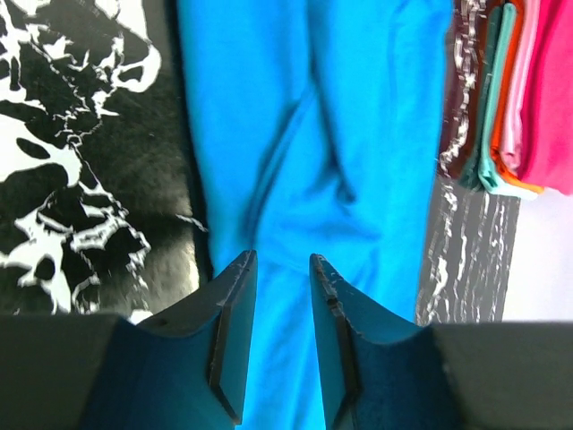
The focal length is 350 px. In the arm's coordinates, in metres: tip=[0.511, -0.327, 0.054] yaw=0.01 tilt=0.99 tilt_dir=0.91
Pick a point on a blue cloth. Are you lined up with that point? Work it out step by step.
Blue cloth: at (315, 96)
Where the gripper would land, going straight down: (236, 249)
Gap right in the picture ≈ 0.041 m
Gap up in the picture ≈ 0.077 m
Picture right, in the arm's axes = (cos(yaw), sin(yaw)) = (cos(0.01), sin(0.01)) = (1.000, 0.010)
Picture up, in the arm's axes = (-sin(yaw), cos(yaw)) = (-0.010, 1.000)
Move = gap right × picture right + gap up × picture up = 0.041 × (1.000, 0.010) + 0.077 × (-0.010, 1.000) = (0.040, 0.077) m
Goal = tip + move = (0.511, -0.327) + (0.040, 0.077) = (0.551, -0.250) m
Distance to move = √(0.040² + 0.077²) = 0.087 m
Lined up (within 0.02 m)? 0.087 ≥ 0.02, so no
